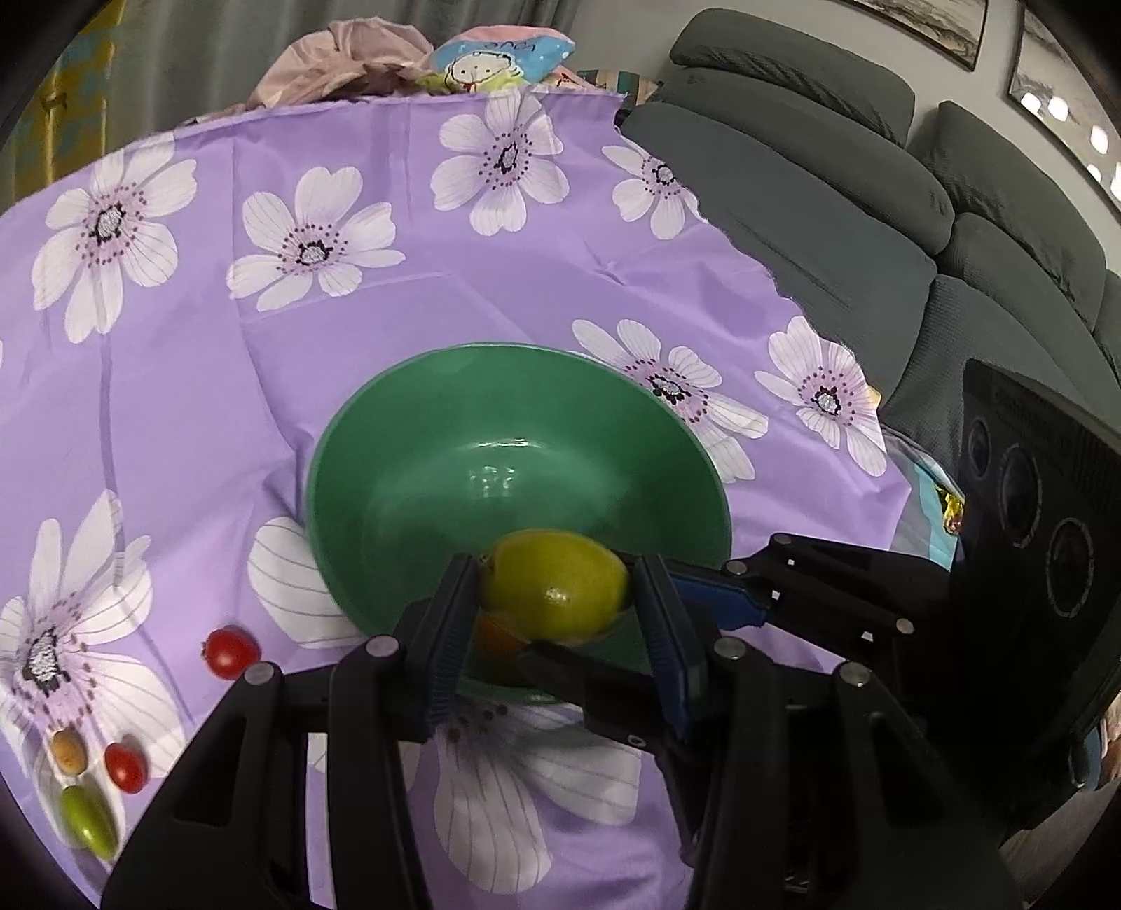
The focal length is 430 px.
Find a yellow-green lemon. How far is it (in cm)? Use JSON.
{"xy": [553, 584], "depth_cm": 10.7}
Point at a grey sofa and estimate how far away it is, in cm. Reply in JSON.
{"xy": [875, 209], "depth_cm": 53.7}
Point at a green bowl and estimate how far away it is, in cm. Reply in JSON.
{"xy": [420, 448], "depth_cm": 26.1}
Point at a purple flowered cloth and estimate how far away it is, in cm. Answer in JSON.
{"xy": [209, 391], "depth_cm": 26.2}
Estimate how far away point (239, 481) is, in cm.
20.8
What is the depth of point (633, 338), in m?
0.488
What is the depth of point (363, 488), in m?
0.223
